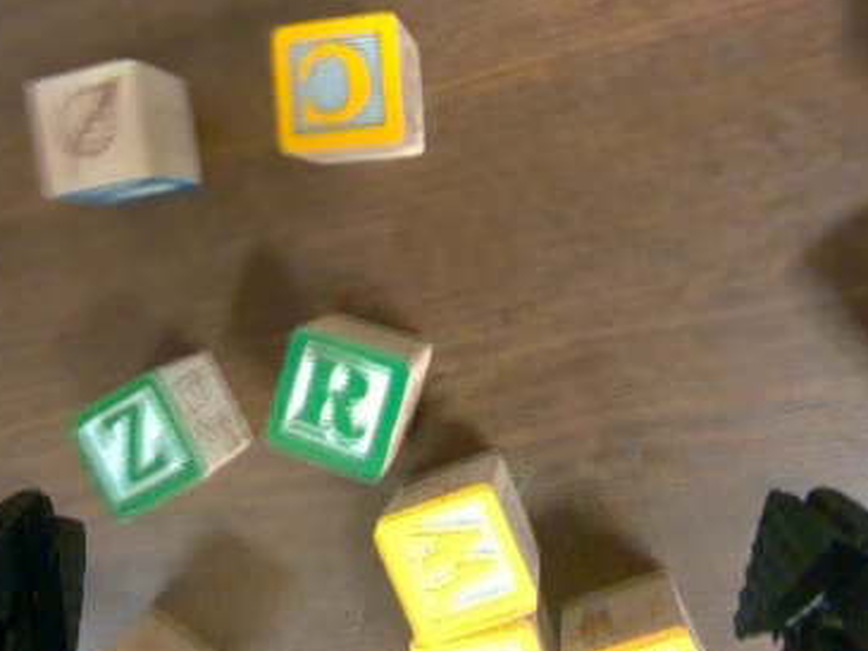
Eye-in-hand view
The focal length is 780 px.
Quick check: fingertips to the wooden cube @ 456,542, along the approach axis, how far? roughly 6.4 cm
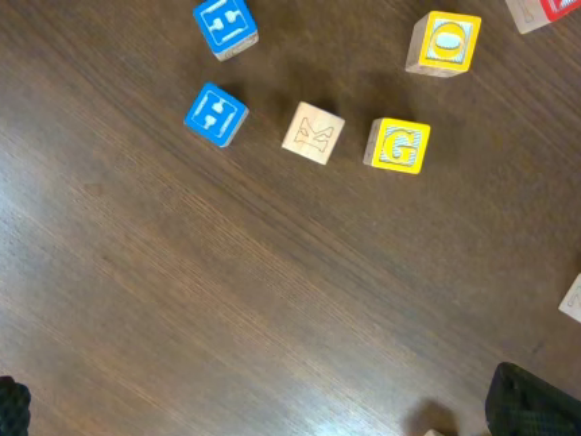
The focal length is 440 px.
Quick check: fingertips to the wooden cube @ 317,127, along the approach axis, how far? roughly 20.8 cm
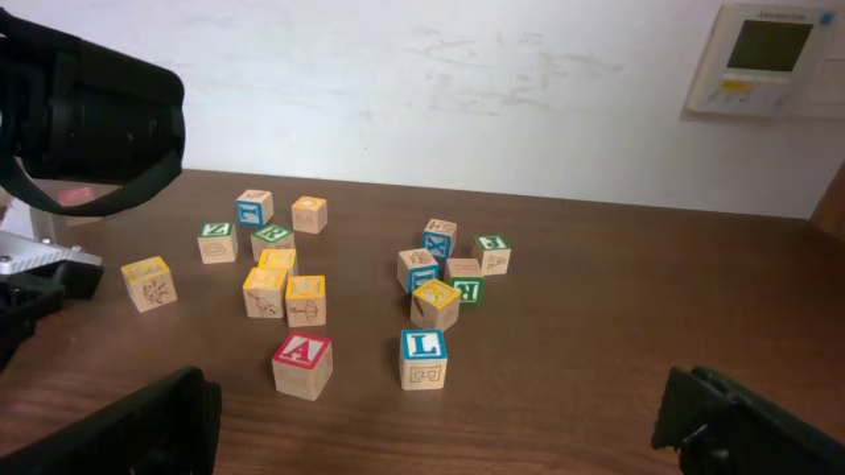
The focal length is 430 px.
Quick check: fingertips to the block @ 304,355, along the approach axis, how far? roughly 15.4 cm
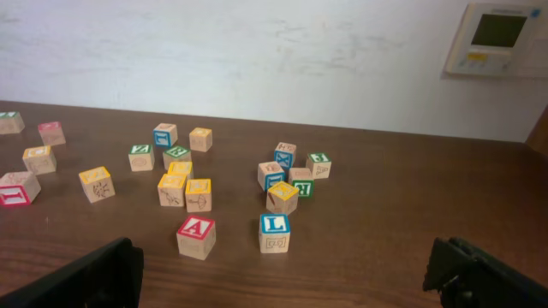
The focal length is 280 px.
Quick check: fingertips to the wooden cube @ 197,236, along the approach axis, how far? roughly 14.7 cm
